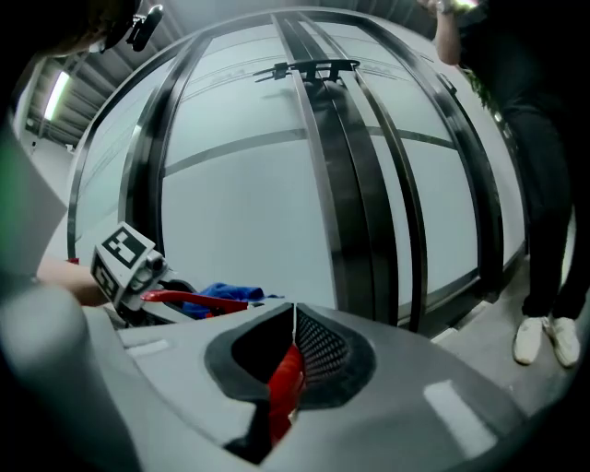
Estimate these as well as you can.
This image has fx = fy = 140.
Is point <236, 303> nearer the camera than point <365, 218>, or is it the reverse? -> point <236, 303>
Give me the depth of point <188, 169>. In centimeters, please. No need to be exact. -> 42
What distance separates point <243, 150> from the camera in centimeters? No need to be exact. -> 41
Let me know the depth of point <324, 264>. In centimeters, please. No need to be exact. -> 39
